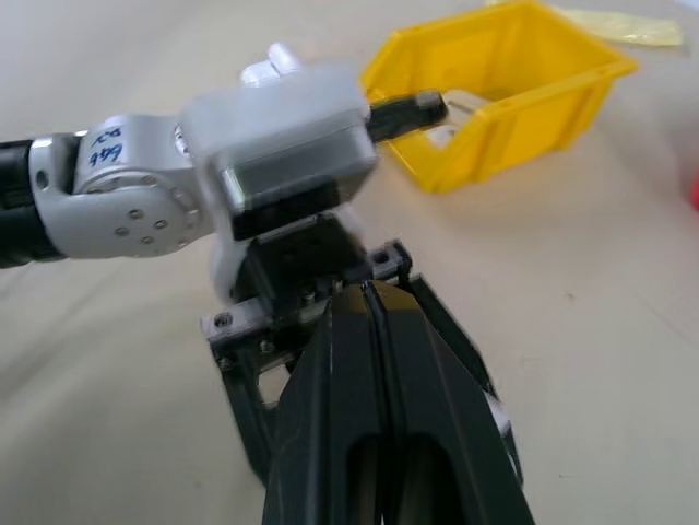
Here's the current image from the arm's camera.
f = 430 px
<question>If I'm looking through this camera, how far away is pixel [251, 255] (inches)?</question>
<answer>6.0 in</answer>
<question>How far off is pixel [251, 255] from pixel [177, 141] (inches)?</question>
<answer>3.1 in</answer>
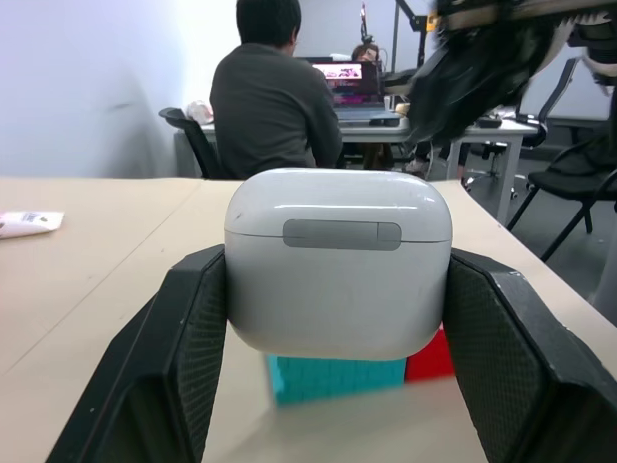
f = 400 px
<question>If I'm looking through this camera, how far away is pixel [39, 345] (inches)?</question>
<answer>10.1 in</answer>
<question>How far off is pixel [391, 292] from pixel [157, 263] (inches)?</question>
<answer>12.9 in</answer>
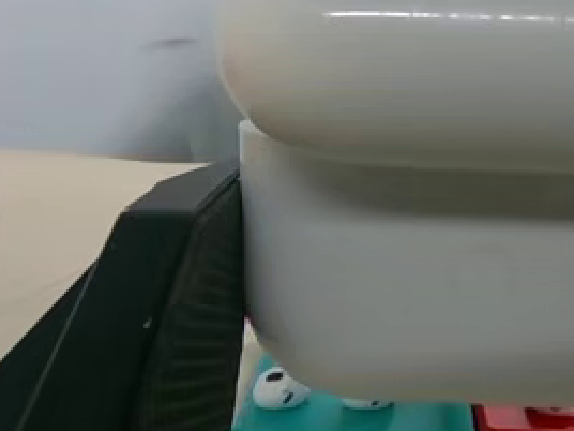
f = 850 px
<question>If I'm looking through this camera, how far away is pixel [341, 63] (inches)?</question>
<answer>2.9 in</answer>
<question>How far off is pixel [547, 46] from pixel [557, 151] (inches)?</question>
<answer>0.4 in</answer>
